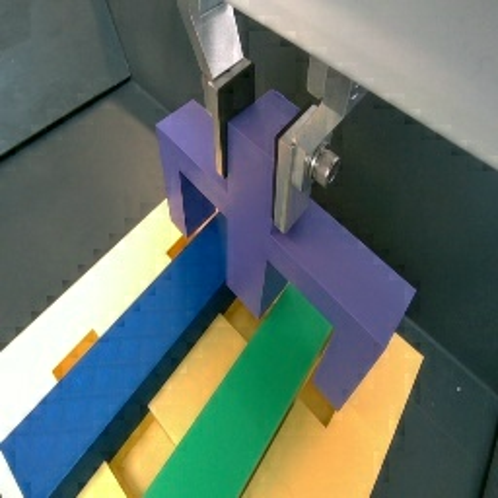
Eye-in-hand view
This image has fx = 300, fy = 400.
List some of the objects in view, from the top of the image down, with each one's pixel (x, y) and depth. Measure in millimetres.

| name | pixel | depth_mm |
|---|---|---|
| yellow block | [127, 269] | 246 |
| yellow block | [90, 339] | 223 |
| yellow block | [183, 395] | 203 |
| blue block | [61, 430] | 165 |
| green block | [218, 456] | 163 |
| yellow block | [141, 458] | 208 |
| yellow block | [339, 460] | 190 |

